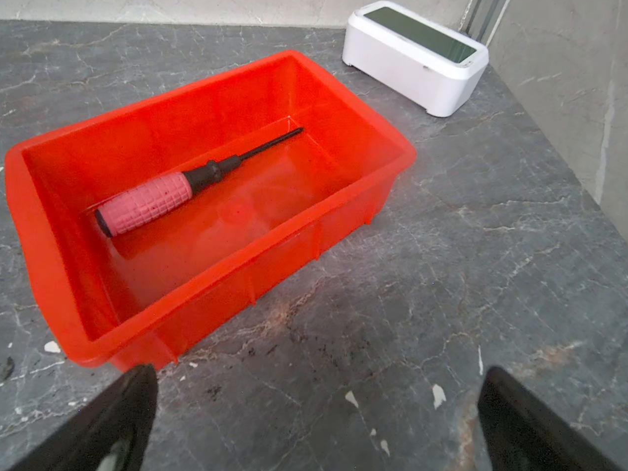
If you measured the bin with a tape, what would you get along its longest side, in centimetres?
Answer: Roughly 20.4 cm.
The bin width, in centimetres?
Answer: Roughly 14.1 cm.
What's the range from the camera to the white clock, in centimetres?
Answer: Roughly 31.3 cm.
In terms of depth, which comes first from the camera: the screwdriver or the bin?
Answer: The bin.
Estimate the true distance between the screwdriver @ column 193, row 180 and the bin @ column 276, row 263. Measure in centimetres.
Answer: Roughly 9.1 cm.
